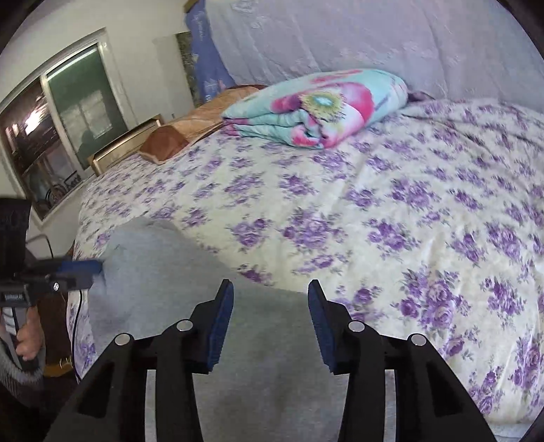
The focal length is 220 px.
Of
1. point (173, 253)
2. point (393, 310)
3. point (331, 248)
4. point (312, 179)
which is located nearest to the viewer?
point (393, 310)

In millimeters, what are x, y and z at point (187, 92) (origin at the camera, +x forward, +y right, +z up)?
(1422, -672, 1039)

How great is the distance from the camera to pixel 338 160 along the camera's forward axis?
35.6cm

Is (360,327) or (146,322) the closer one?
(360,327)

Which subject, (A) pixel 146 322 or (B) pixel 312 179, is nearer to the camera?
(A) pixel 146 322

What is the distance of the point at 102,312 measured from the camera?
16.6cm

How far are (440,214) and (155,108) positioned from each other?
1778 mm

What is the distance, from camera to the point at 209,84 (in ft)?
4.02

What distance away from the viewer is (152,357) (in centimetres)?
5.9

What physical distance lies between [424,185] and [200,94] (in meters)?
1.65

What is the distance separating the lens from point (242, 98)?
766 millimetres

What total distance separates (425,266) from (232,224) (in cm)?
23.6

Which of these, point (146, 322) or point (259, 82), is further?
point (259, 82)

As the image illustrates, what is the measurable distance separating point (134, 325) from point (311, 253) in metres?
0.20

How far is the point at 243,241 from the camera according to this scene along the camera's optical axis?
10.33 inches

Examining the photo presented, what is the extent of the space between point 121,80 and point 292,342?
1828mm

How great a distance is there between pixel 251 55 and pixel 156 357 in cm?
110.8

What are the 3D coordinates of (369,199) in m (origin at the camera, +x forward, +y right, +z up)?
(0.272, 0.131, 0.031)

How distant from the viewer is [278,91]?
1.794ft

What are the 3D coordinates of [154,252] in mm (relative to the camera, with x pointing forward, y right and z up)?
(195, -119, -31)

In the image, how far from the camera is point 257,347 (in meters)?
0.13

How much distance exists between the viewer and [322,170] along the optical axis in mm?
338

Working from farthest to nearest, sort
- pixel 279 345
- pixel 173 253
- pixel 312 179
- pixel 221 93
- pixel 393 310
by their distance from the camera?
pixel 221 93
pixel 312 179
pixel 173 253
pixel 393 310
pixel 279 345
